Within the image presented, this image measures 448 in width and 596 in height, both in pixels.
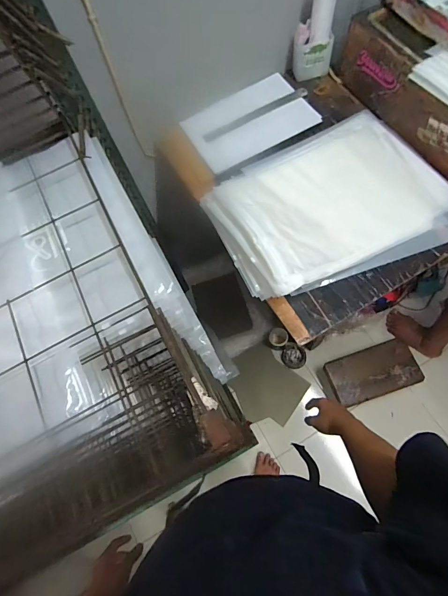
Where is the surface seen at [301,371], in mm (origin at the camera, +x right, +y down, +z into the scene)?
(310, 294, 1370)

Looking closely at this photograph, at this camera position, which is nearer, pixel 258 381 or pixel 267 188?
pixel 267 188

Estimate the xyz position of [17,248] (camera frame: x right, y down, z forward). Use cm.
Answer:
(-33.4, -8.0, 56.0)

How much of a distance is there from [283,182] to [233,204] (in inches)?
5.08

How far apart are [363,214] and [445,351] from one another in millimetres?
836

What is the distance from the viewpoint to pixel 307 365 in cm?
137.6

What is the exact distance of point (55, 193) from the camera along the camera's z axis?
601 millimetres

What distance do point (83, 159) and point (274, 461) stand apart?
3.784ft

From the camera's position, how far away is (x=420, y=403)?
127.1 centimetres

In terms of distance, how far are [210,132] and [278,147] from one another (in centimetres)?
18.4

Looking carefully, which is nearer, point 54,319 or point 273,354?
point 54,319

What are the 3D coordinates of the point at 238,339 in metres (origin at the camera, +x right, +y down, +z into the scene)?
(0.064, 0.178, 1.461)

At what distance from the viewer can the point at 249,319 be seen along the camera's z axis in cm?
145.0

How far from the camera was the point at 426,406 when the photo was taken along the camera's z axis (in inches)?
49.68

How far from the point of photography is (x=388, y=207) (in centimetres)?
78.9

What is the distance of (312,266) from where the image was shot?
683 mm

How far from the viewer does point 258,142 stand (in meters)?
0.906

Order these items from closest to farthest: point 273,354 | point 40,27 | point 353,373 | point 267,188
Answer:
point 40,27
point 267,188
point 353,373
point 273,354

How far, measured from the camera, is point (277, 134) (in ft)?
2.975

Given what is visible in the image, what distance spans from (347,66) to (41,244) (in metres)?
0.862

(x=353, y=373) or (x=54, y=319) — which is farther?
(x=353, y=373)

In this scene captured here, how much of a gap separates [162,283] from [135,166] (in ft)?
1.737

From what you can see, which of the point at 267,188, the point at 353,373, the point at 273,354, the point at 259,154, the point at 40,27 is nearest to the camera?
the point at 40,27
